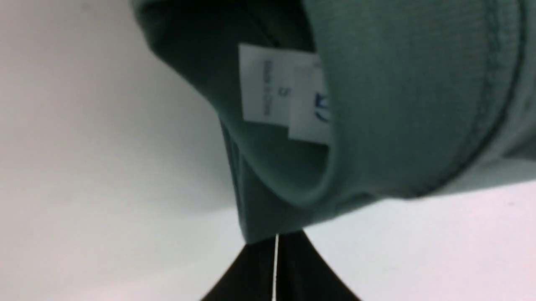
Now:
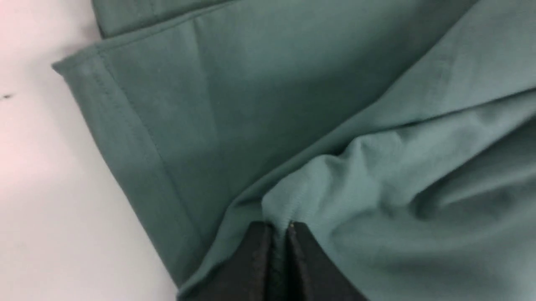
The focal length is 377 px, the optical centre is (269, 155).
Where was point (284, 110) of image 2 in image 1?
out of view
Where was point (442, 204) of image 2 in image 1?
out of view
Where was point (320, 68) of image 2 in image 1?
out of view
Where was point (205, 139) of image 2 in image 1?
out of view
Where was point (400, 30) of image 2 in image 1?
out of view
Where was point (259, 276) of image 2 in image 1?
on the gripper
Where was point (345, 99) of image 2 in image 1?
out of view
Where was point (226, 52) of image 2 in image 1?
out of view
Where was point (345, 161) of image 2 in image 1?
out of view
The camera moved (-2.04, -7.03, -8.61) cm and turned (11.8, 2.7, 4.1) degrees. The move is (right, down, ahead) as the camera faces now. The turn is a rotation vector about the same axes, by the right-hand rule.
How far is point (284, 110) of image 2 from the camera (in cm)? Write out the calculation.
In image 1: out of view, so can't triangulate
Depth by eye ≈ 17.5 cm
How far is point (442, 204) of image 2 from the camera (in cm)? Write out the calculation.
In image 1: out of view, so can't triangulate
Depth by eye ≈ 18.0 cm
